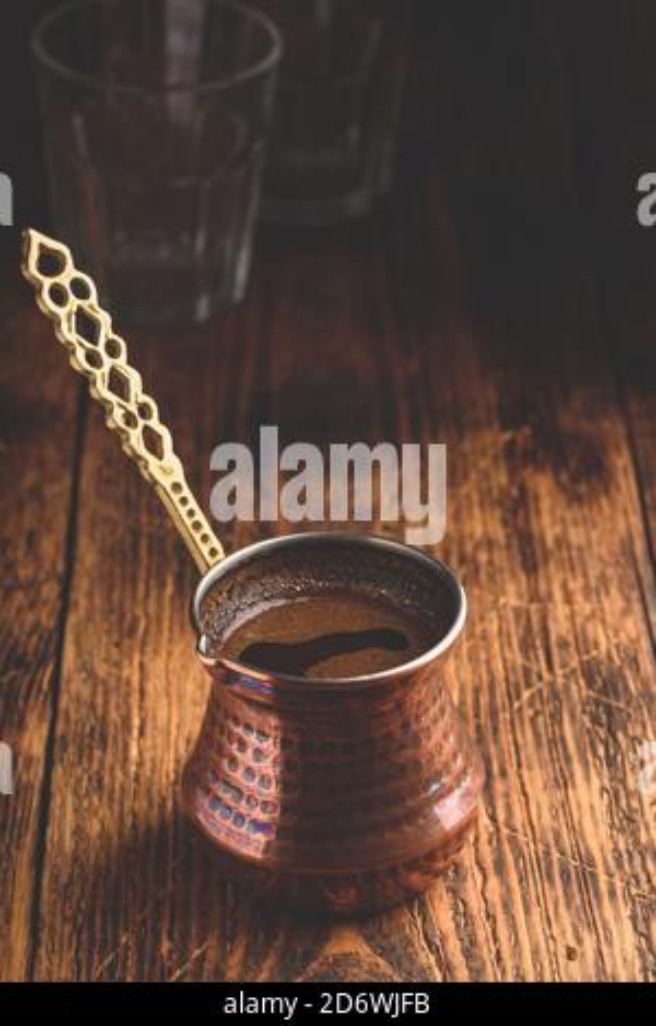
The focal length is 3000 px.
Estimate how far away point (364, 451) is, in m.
0.958
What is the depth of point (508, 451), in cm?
95.7
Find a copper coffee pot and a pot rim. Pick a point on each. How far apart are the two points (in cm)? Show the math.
Copper coffee pot: pixel (294, 736), depth ≈ 74.2 cm
Pot rim: pixel (329, 541), depth ≈ 78.2 cm
Difference across the image ≈ 4.9 cm
Depth difference = 78.2 - 74.2 = 4.0 cm
Total distance = √(difference across the image² + depth difference²) = √(4.9² + 4.0²) = 6.3 cm
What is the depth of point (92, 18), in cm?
102.8
